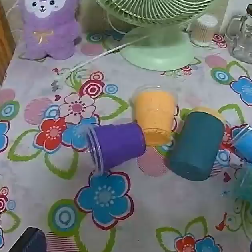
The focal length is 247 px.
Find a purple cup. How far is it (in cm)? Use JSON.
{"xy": [118, 145], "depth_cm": 33.6}
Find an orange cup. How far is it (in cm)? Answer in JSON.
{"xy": [155, 117], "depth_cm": 36.8}
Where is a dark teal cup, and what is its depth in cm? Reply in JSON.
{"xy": [196, 147], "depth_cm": 35.1}
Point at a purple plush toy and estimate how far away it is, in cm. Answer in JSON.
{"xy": [50, 8], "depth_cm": 40.5}
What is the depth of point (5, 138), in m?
0.393
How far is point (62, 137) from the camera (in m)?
0.402
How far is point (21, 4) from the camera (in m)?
0.405
